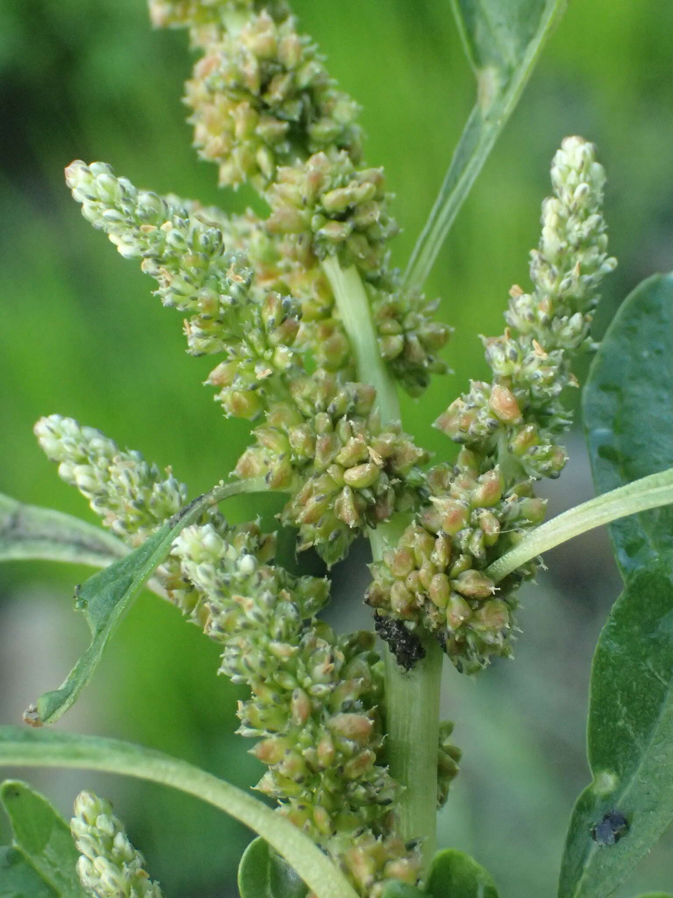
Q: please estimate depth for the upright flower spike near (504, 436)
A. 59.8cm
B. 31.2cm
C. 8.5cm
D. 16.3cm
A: C
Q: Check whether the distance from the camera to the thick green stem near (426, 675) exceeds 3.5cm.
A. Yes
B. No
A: A
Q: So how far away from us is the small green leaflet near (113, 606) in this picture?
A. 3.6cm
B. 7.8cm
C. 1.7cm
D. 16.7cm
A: B
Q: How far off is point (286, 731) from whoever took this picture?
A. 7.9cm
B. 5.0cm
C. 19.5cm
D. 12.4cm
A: A
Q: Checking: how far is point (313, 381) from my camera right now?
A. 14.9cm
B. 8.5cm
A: B
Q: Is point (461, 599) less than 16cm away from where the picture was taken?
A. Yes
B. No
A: A
